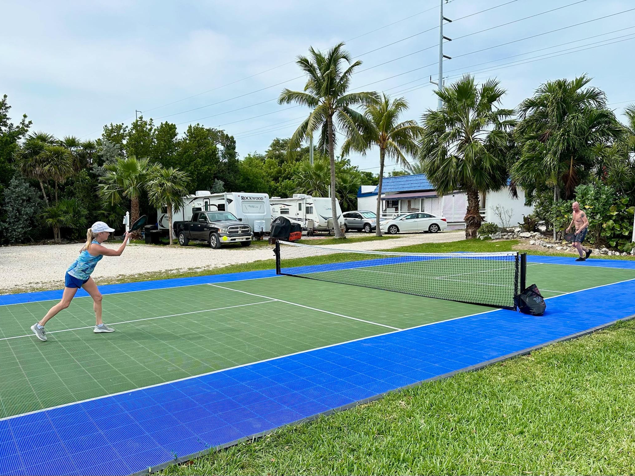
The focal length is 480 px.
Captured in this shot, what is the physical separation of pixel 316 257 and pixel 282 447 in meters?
16.3

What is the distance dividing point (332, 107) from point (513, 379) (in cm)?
2248

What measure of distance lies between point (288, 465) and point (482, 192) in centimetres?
2125

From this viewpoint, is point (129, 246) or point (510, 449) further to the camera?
point (129, 246)

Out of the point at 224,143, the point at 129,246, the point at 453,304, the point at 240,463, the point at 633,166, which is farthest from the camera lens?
the point at 224,143

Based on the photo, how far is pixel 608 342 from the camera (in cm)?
632

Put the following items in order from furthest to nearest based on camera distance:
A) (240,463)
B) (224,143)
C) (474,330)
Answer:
(224,143)
(474,330)
(240,463)

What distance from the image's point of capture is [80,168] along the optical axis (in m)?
31.2

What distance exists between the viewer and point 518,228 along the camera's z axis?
24.1m

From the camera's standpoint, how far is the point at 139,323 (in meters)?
8.09

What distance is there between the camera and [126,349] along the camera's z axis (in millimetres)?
6507

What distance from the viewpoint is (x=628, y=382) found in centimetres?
481

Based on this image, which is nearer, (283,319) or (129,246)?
(283,319)

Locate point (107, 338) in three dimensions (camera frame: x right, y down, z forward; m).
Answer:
(-3.06, 1.46, 7.09)

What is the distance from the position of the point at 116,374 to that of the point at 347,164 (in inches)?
1996

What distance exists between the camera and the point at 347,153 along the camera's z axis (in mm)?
27460

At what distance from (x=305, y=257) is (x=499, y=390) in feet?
49.9

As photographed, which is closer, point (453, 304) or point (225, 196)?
point (453, 304)

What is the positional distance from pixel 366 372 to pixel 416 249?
639 inches

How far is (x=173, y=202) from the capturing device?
24.9 m

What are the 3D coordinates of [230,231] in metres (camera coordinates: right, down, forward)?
(-4.09, -0.33, 22.90)

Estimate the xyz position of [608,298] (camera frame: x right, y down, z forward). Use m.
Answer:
(5.70, 1.19, 9.39)

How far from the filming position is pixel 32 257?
19.9 meters
